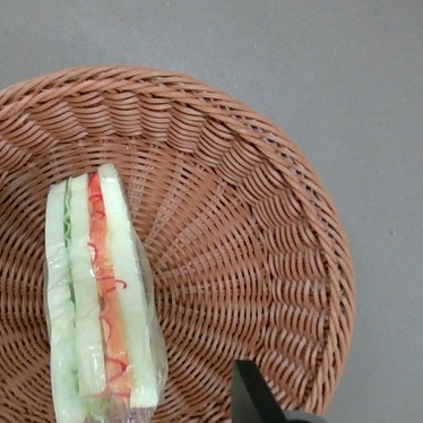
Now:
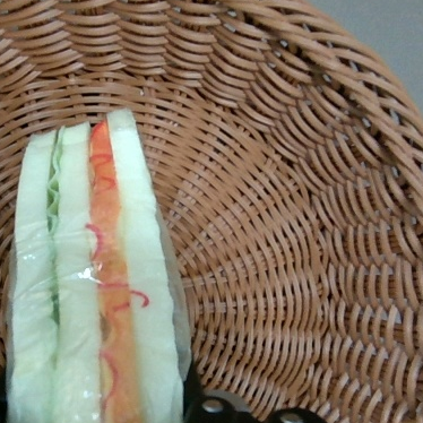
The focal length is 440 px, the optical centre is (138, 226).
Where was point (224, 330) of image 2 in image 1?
[197, 305]
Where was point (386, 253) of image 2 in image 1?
[298, 244]
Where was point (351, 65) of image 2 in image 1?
[258, 128]
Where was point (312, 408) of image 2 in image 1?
[265, 356]
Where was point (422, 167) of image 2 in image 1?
[311, 190]
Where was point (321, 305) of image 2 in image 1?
[266, 283]
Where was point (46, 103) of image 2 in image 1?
[64, 160]
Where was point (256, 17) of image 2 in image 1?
[192, 105]
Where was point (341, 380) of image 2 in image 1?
[281, 334]
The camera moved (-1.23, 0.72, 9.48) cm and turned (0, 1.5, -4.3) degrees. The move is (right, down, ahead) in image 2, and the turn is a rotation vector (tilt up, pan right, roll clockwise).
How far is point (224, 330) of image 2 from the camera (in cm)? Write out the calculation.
Same point in image 1: (197, 305)
Lens distortion: small
Corrected for the turn = (197, 305) rotated by (0, -1.5, 4.3) degrees = (179, 309)
Shift in x = 179 - 224 = -45 px
Pixels from centre = 179 - 138 = 41 px
Depth = (focal length · move right - pixels from centre · move ahead) / shift = (440 · (-1.23) - 41 · 9.48) / (-45) = (-541.2 - 388.68) / (-45) = -929.88 / (-45) = 20.7 cm
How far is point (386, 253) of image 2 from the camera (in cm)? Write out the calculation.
Same point in image 1: (298, 244)
Lens distortion: small
Corrected for the turn = (298, 244) rotated by (0, -1.5, 4.3) degrees = (283, 255)
Shift in x = 283 - 386 = -103 px
Pixels from centre = 283 - 138 = 145 px
Depth = (focal length · move right - pixels from centre · move ahead) / shift = (440 · (-1.23) - 145 · 9.48) / (-103) = (-541.2 - 1374.6) / (-103) = -1915.8 / (-103) = 18.6 cm
